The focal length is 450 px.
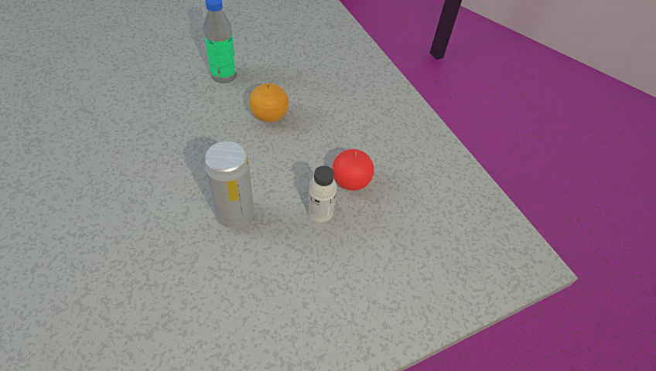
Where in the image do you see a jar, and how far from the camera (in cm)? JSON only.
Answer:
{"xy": [230, 183], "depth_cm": 63.6}

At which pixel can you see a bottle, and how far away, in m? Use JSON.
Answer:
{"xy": [322, 195], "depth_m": 0.694}

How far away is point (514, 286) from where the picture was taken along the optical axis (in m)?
0.704

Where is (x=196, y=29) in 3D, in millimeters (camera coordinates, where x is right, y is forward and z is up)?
(-305, 1054, 363)

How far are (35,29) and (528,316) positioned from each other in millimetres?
1762

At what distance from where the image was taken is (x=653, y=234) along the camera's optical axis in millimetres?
1949

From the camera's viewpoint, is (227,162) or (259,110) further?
(259,110)

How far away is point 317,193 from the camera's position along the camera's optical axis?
0.694 meters

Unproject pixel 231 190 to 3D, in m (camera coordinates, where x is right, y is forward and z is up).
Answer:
(-0.138, 0.649, -0.007)

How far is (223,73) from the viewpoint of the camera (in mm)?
925

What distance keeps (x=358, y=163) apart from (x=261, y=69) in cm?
37.0

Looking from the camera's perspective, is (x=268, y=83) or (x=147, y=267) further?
(x=268, y=83)

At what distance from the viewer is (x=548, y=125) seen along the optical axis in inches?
91.58

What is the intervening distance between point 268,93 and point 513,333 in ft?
4.334

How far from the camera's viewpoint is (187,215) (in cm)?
74.3

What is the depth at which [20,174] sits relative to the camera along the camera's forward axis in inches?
30.33

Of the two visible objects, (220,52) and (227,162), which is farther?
(220,52)

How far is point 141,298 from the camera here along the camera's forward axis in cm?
65.2

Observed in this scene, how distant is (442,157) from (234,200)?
411 millimetres
